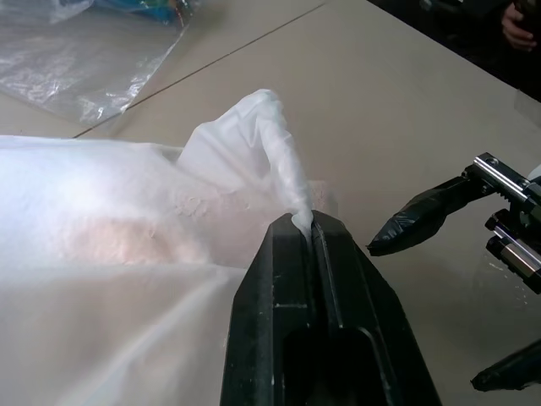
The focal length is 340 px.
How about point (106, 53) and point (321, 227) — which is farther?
point (106, 53)

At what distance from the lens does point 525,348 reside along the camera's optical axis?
14.3cm

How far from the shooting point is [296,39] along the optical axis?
0.403 metres

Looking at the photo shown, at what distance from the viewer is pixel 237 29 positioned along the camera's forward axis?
38.2cm

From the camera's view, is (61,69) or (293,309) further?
(61,69)

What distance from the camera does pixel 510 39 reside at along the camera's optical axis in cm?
81.1

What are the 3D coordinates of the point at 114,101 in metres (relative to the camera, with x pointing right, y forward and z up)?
(-0.127, 0.269, 0.083)

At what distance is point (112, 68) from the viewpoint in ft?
0.950

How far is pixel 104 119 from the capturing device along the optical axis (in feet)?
0.833

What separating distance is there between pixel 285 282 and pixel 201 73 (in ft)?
0.994

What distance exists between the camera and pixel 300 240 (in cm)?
7.4

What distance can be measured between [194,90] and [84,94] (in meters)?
0.091

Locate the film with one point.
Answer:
(127, 238)

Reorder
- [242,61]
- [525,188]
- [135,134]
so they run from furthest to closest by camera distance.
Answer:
[242,61] → [135,134] → [525,188]

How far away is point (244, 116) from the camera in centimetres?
11.9

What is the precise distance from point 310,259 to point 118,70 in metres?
0.291

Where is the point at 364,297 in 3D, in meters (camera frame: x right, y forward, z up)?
(0.018, 0.062, -0.017)
